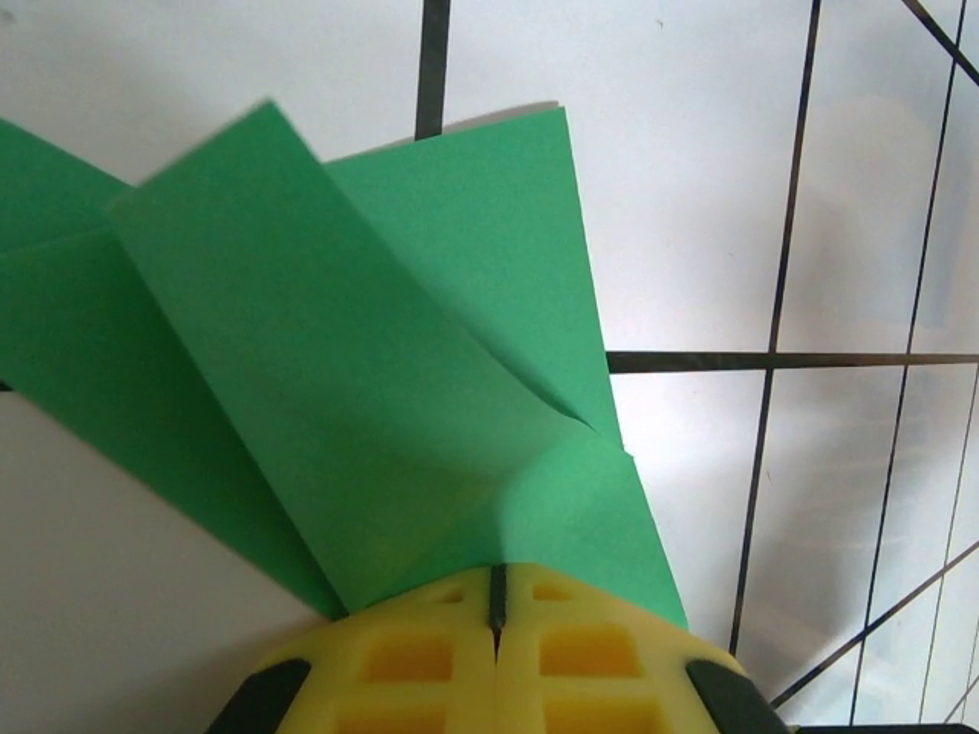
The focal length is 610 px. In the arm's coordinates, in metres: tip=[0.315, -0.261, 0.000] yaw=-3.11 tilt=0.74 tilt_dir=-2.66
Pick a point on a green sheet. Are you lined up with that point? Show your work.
Green sheet: pixel (416, 462)
Going straight down, the gripper lands at: (492, 588)
Gap right in the image ~ -0.014 m
Gap up in the image ~ 0.023 m
Image right, in the arm's axes = (cos(yaw), sin(yaw)) = (cos(-3.11), sin(-3.11)) = (-1.000, -0.032)
Image up, in the arm's axes = (-sin(yaw), cos(yaw)) = (0.032, -1.000)
Move = gap right * image right + gap up * image up = -0.014 * (-1.000, -0.032) + 0.023 * (0.032, -1.000) = (0.015, -0.023) m
New position = tip + move = (0.315, -0.261) + (0.015, -0.023) = (0.330, -0.284) m
Length of the move = sqrt(0.015**2 + (-0.023)**2) = 0.027 m
Lined up (within 0.02 m)? 0.027 >= 0.02, so no
